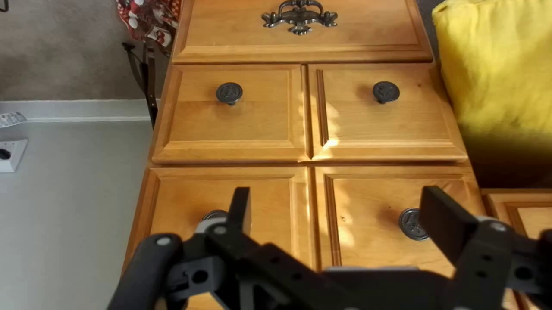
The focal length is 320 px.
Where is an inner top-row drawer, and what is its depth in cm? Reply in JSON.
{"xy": [250, 113], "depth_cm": 37.4}
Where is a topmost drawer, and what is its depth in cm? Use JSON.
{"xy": [378, 32], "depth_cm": 43.8}
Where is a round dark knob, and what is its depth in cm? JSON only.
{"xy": [229, 91], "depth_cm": 36.5}
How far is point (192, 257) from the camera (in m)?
0.110
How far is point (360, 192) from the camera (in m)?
0.324
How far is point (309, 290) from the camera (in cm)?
7.7
